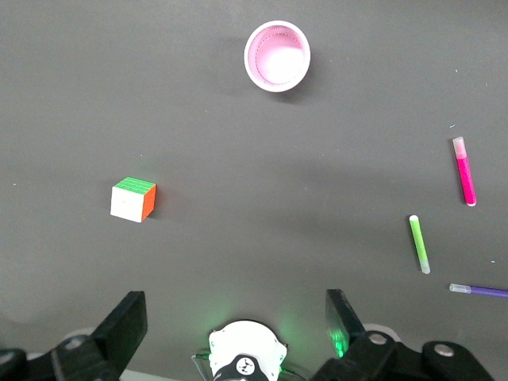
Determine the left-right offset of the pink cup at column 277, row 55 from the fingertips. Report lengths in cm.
right: 4.4 cm
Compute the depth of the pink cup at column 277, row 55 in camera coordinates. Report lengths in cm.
roughly 49.7 cm
